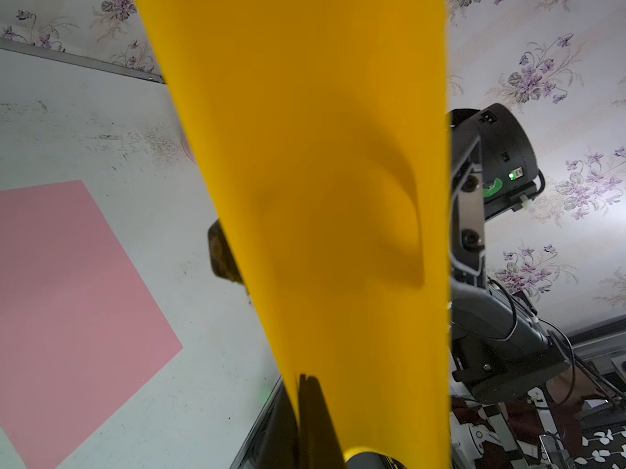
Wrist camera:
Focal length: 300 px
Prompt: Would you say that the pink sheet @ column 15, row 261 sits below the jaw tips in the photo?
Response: No.

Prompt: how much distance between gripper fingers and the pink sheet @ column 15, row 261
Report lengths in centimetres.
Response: Looks like 43.6 centimetres.

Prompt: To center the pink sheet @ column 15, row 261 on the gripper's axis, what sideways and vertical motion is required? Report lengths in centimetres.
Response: You'd move 34.5 centimetres to the left and 11.8 centimetres down.

